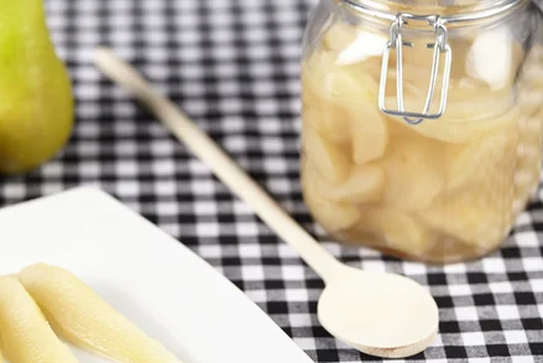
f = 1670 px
**the depth at pixel (277,260)?**
about 80.1 centimeters

**The metal clasp at (433,76) from the wooden spoon at (348,289), distance?**
about 11.4 centimeters

**Checking: how far is the green pear at (12,55) from my camera right now?**
about 81.2 centimeters

**What is the depth value of the pale yellow pear slice at (97,323)?**
about 72.3 centimeters

**Measure how far the green pear at (12,55) and the pale yellow pear slice at (97,323) are from each other.**
about 15.7 centimeters

